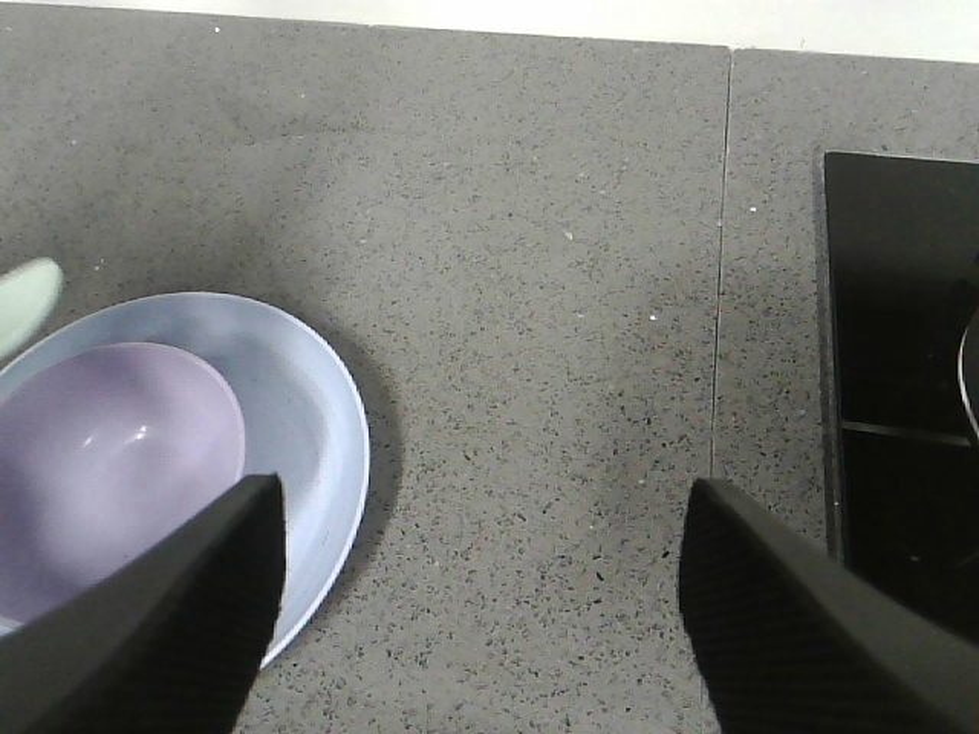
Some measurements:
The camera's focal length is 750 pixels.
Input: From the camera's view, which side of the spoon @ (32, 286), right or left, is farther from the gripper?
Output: left
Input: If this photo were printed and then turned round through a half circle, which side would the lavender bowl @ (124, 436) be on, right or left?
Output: right
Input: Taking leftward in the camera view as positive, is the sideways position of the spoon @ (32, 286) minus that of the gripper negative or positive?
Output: positive
